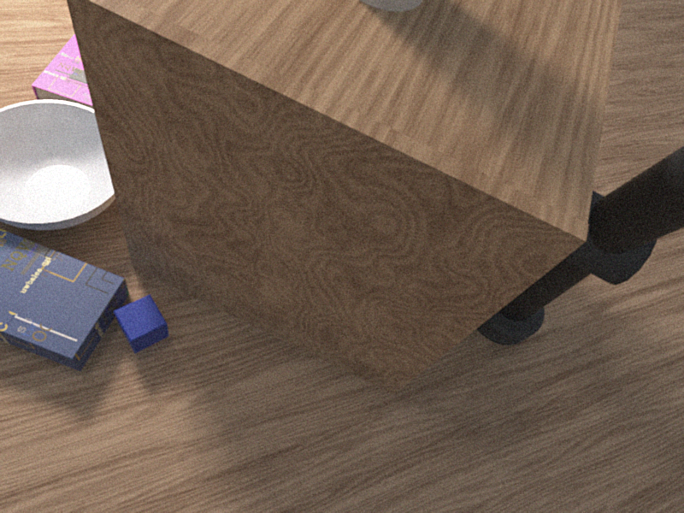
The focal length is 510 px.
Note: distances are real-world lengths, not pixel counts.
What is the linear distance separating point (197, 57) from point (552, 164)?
0.694 feet

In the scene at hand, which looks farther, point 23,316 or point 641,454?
point 641,454

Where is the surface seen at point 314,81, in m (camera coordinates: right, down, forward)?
(-0.016, -0.099, 0.287)

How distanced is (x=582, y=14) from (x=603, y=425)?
449mm

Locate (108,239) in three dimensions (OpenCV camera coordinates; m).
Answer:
(-0.258, -0.018, 0.561)

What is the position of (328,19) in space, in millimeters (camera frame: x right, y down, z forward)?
(-8, -148, 317)

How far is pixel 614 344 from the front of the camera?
2.145 ft

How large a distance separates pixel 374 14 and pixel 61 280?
1.237 ft

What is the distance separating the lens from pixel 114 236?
0.565 metres

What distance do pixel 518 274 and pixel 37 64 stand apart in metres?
0.657

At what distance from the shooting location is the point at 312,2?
0.321 meters

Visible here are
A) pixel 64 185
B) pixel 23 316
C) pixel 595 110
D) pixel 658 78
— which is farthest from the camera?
pixel 658 78

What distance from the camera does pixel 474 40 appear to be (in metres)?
0.343

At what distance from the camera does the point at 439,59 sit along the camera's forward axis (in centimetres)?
32.4

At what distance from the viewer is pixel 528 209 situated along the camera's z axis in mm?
277

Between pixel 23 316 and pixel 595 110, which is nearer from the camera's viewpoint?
pixel 595 110

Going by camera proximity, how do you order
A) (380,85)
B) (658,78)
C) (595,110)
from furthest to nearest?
1. (658,78)
2. (595,110)
3. (380,85)

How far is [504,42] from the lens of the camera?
0.350m

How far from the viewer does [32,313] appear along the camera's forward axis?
469 mm

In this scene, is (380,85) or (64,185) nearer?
(380,85)

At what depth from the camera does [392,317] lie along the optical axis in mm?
421

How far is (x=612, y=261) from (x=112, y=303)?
0.469 meters

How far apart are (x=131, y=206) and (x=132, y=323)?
117 mm
